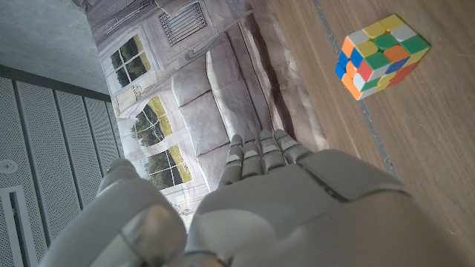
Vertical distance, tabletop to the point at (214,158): 14.7 inches.
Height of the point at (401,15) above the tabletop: 0.0 inches.
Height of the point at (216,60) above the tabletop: 10.1 inches.
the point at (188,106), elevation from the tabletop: 16.1 inches.
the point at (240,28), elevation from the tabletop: 5.5 inches.
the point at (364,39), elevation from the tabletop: 1.7 inches.
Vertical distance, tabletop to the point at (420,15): 0.0 inches.
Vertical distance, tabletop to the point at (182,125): 17.9 inches.
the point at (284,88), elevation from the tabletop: 2.6 inches.
